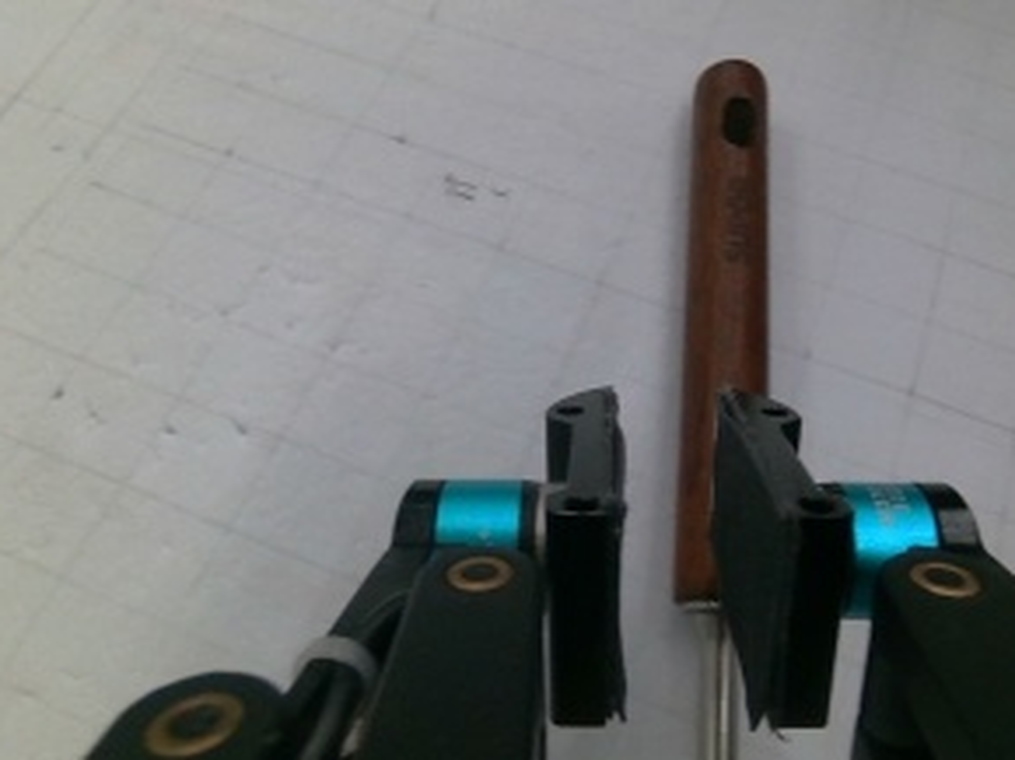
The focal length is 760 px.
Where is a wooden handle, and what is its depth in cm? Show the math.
Position in the image: (722, 295)
Endpoints: (688, 331), (765, 334)
Apparent size = sqrt((765 - 688)^2 + (334 - 331)^2) = 77 px
Actual size: about 1.6 cm
Depth = focal length * actual size / apparent size = 760 * 1.6 / 77 = 15.8 cm
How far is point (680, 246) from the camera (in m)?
0.176
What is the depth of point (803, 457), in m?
0.157
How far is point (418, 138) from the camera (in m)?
0.185
